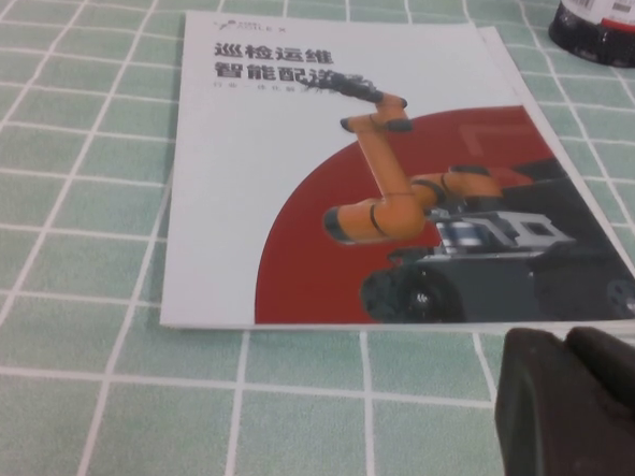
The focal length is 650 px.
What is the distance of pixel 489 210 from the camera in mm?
340

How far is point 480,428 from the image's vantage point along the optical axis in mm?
245

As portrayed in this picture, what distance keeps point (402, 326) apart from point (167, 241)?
0.114 metres

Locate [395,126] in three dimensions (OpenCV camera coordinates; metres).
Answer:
(0.047, -0.067, 0.393)

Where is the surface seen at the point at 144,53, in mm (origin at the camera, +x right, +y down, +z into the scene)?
(-115, -123, 433)

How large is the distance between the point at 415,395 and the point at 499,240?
0.106 metres

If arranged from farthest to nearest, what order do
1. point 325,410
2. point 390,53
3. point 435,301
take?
point 390,53
point 435,301
point 325,410

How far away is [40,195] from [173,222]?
0.225ft

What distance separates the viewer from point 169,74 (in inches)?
16.38

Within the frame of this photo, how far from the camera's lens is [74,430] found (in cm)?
22.7

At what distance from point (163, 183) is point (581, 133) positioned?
0.847ft

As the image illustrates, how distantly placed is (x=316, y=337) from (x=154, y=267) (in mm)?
80

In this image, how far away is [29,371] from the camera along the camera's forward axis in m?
0.243

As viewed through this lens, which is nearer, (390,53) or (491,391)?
(491,391)

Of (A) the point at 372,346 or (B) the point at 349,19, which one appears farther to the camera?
(B) the point at 349,19

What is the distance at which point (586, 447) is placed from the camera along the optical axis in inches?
2.88

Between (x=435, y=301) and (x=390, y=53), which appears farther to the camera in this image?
(x=390, y=53)

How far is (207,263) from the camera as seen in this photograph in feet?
0.957

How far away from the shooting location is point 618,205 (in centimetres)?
35.9

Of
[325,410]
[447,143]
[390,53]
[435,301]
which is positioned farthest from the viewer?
[390,53]

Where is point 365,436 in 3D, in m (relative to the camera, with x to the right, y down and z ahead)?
(0.018, 0.072, 0.238)

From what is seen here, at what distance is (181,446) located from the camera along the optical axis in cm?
22.7

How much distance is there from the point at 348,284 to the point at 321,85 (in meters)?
0.178
